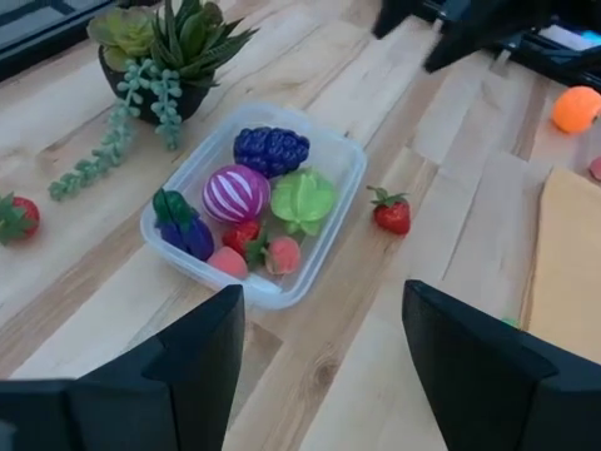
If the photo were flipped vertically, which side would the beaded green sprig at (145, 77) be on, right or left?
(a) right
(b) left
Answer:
b
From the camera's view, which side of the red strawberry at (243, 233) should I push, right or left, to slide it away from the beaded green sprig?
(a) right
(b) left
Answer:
b
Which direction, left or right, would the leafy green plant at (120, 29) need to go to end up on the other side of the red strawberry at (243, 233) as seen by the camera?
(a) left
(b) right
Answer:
b
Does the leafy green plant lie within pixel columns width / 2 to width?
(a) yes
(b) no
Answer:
b
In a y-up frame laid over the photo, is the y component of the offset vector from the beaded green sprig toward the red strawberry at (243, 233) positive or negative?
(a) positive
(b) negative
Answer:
b
